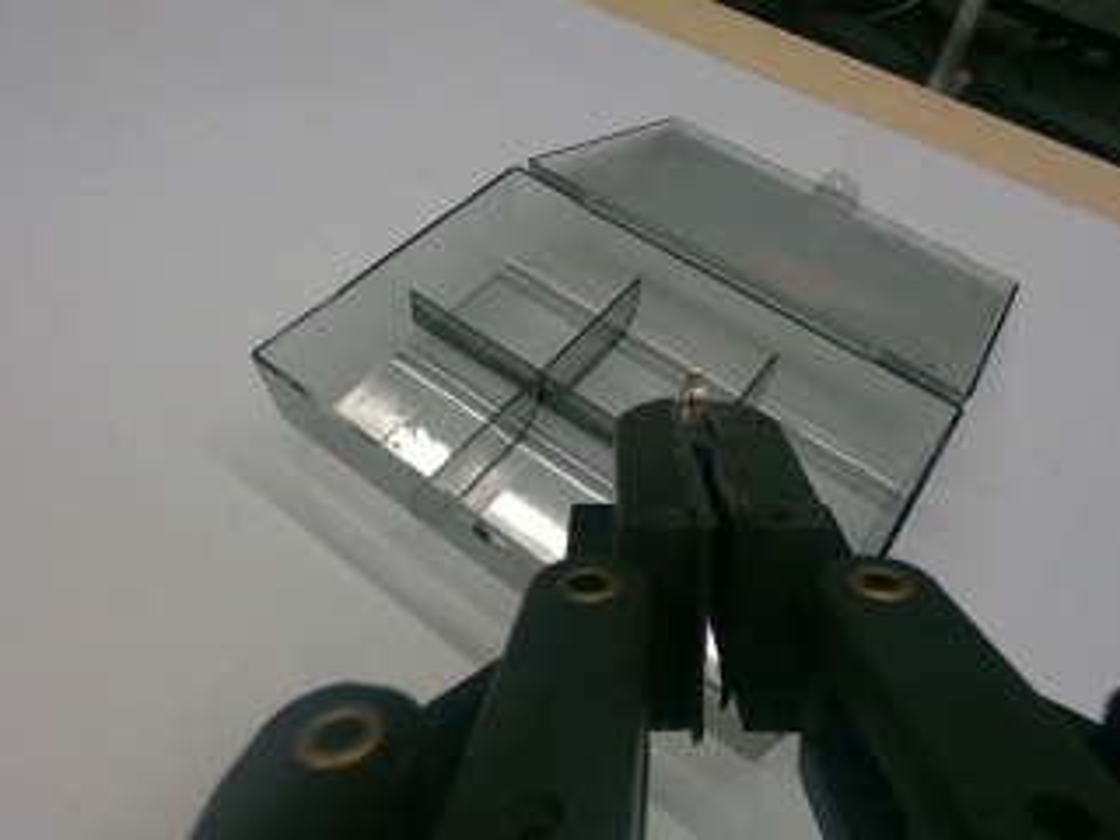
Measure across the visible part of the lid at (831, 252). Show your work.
True size ≈ 19.3 cm
Endpoints: (616, 135), (991, 340)
Size in pixels = √((991 - 616)² + (340 - 135)²) = 427 px
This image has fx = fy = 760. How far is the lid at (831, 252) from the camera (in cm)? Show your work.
Depth = focal length × true size / size in pixels = 760 × 19.3 / 427 = 34.4 cm
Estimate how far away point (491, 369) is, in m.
0.277
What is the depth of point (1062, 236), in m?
0.364
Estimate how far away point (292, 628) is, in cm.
22.3
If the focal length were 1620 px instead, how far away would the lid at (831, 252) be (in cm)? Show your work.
Depth = focal length × true size / size in pixels = 1620 × 19.3 / 427 = 73.2 cm
